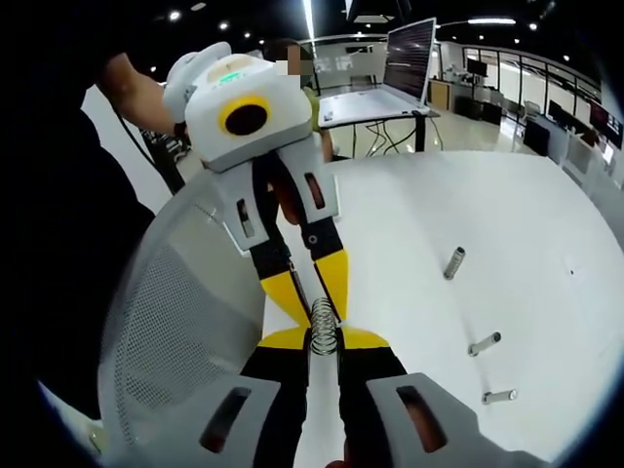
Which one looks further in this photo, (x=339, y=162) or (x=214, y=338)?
(x=339, y=162)

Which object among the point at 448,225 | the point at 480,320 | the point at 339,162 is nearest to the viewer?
the point at 480,320

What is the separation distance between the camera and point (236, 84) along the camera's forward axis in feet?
0.233

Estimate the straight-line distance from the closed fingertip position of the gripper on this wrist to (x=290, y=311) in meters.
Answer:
0.028

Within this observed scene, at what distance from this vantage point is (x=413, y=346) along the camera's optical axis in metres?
0.204

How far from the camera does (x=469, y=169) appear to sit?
436 mm

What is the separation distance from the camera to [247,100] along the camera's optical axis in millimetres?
78

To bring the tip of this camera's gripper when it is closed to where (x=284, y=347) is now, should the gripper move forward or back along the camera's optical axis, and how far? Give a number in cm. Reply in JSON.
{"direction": "back", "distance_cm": 4.1}

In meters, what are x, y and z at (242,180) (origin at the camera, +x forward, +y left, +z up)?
(0.133, 0.055, 0.040)

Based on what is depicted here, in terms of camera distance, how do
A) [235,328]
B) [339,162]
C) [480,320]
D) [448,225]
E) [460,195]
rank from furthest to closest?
[339,162], [460,195], [448,225], [235,328], [480,320]

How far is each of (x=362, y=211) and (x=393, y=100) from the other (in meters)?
0.348

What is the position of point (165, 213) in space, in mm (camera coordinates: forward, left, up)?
(229, 219, 35)

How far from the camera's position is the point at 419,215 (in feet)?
1.142

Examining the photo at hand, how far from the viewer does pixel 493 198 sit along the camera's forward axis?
13.54 inches

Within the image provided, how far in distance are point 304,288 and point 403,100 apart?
519 mm

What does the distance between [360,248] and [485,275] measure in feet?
0.690

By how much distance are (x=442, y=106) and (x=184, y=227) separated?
5216 millimetres

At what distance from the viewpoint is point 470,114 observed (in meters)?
2.971

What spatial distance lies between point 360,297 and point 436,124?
369.1 centimetres

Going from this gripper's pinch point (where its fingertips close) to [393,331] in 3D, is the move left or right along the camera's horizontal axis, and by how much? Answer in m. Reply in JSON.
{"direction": "right", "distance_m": 0.084}

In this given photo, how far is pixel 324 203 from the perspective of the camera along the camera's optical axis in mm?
133

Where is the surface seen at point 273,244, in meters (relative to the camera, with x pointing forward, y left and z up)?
(0.130, 0.030, -0.004)

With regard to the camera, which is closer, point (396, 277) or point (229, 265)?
point (396, 277)

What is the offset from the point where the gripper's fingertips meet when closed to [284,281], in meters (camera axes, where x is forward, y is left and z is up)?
(0.003, 0.027, 0.034)

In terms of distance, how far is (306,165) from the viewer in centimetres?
13.4

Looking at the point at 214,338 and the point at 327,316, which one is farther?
the point at 214,338

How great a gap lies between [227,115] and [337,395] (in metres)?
0.265
